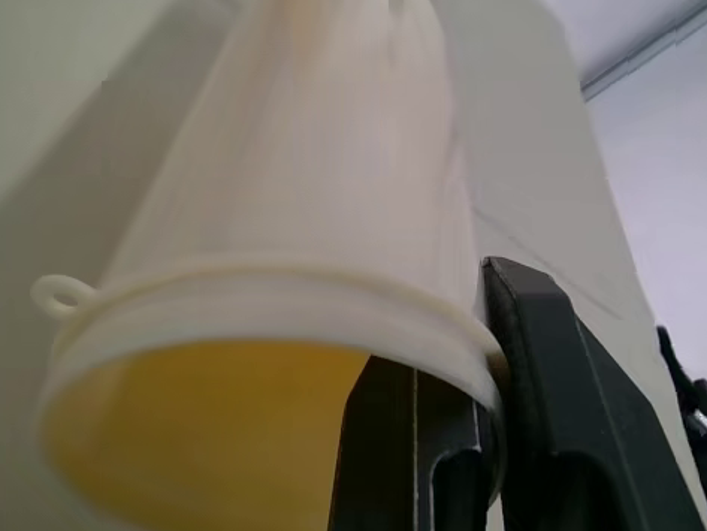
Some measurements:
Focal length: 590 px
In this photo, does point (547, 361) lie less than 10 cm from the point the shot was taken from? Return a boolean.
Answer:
true
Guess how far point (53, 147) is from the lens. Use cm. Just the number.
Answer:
13.7
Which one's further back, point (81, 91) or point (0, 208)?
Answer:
point (81, 91)
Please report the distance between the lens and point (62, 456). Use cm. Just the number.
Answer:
7.8
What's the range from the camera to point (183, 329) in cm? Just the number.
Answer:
5.9
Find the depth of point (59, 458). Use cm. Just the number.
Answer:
7.8
